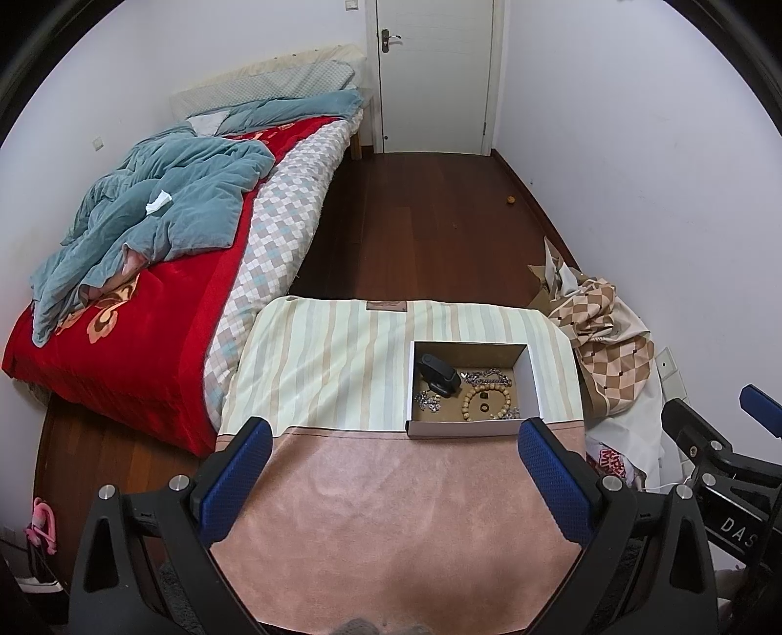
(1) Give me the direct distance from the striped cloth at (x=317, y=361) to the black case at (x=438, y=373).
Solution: Around 198 mm.
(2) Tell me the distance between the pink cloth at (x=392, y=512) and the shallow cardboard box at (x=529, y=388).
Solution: Around 257 mm.
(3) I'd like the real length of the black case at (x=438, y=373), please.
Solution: Around 79 mm.
